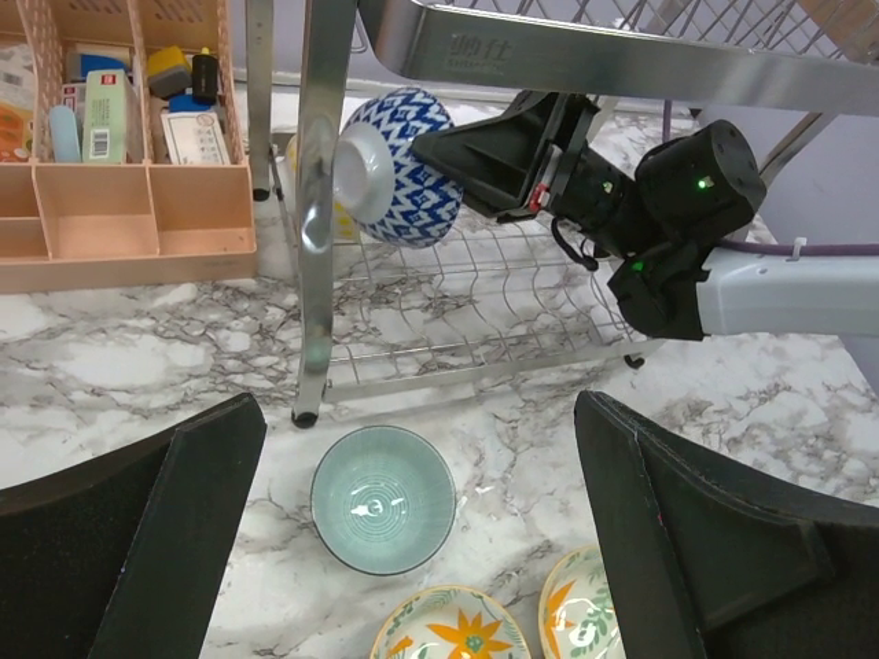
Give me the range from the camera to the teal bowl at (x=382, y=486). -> Estimated at 46.0 centimeters.
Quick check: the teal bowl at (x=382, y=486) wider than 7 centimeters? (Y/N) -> Y
